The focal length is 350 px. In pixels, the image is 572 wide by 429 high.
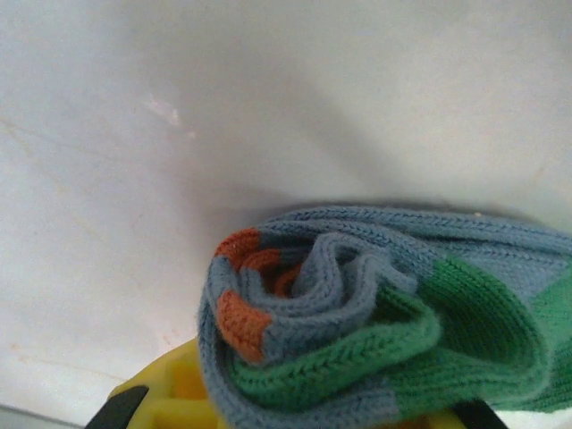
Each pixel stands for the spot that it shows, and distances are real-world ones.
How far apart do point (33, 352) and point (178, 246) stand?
0.076m

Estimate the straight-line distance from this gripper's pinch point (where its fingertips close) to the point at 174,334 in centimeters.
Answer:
3.6

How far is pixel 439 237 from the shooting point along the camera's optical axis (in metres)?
0.074

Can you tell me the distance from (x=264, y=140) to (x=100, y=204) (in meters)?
0.038

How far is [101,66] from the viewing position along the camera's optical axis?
5.5 centimetres

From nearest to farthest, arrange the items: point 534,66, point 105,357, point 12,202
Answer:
point 534,66 → point 12,202 → point 105,357

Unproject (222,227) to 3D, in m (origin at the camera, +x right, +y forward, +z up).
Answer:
(-0.014, 0.075, -0.003)

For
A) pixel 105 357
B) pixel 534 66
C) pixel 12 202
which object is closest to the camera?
pixel 534 66

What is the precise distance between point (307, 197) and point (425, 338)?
0.109ft

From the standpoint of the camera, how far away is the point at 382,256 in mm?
70

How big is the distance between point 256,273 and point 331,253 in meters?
0.015

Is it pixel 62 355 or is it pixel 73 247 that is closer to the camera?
pixel 73 247

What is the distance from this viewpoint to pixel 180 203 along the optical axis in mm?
72

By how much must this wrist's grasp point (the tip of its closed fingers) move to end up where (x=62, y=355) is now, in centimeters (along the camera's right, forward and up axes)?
(-7.5, 2.0, -1.1)

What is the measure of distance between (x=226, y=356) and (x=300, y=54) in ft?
0.172

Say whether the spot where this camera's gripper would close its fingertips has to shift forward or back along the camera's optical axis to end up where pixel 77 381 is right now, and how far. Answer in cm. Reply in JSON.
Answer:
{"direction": "forward", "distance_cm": 3.2}

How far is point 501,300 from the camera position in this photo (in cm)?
7.1

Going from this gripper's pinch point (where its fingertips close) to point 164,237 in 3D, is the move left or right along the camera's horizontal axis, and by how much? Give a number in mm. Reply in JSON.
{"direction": "left", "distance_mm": 29}

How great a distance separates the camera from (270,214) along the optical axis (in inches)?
2.87

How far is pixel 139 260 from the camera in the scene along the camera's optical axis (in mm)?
83

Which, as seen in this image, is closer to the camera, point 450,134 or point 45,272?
point 450,134

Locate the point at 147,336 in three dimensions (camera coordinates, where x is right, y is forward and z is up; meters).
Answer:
(-0.041, 0.104, -0.037)

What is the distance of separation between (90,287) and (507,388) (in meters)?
0.095

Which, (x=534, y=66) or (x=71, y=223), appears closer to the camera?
(x=534, y=66)

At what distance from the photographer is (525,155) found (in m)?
0.062

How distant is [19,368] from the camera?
120 millimetres

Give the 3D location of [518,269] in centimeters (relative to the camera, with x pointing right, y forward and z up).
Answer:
(5.2, 7.9, -1.3)
